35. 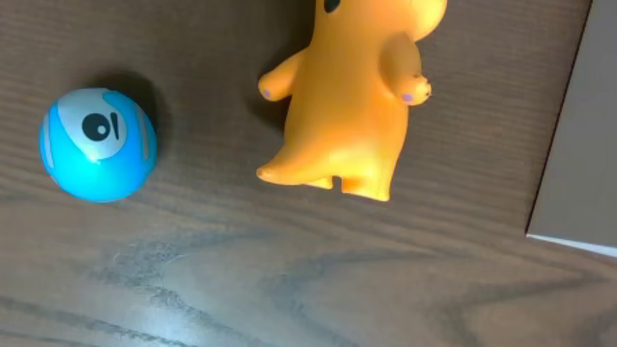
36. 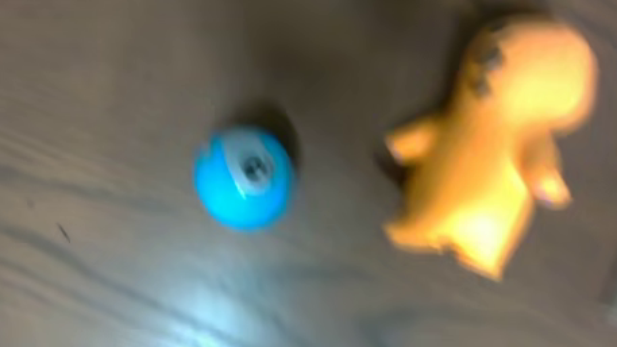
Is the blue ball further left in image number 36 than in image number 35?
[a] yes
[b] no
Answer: [b] no
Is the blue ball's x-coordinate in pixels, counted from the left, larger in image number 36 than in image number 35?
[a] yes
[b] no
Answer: [a] yes
